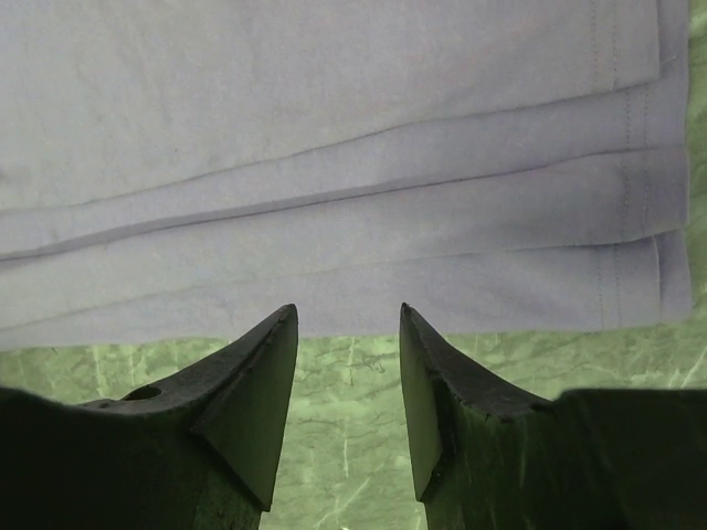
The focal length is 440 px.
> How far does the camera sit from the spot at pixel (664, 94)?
Approximately 16.3 centimetres.
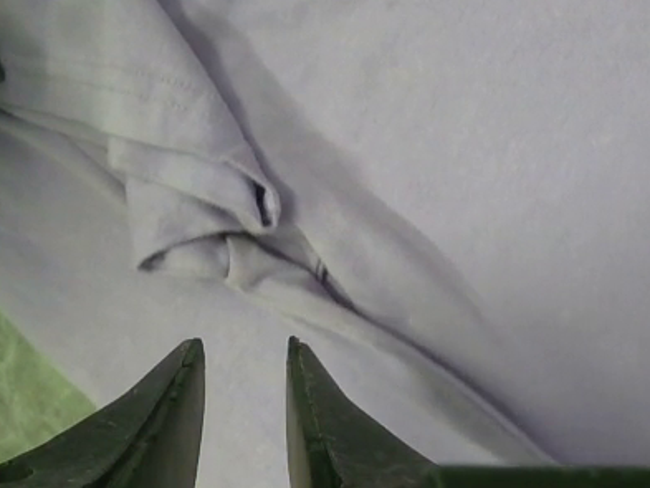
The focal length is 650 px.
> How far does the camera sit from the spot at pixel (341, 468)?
Approximately 7.6 centimetres.
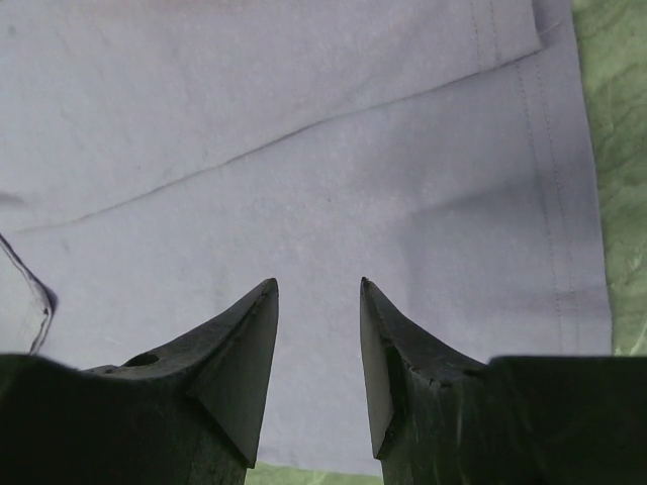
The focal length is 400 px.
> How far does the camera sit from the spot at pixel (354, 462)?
Approximately 26.1 centimetres.
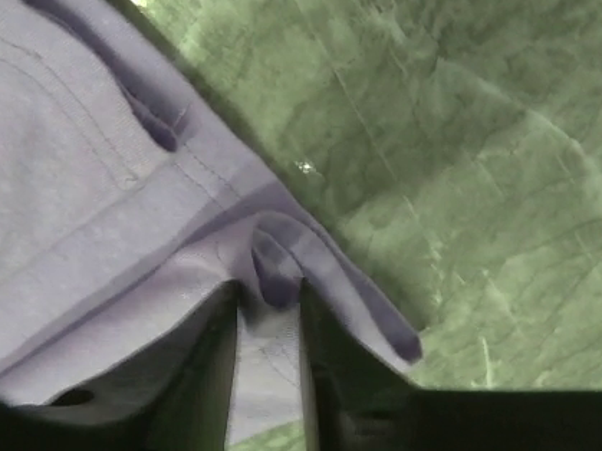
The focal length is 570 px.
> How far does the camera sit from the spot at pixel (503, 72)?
Approximately 13.4 centimetres.
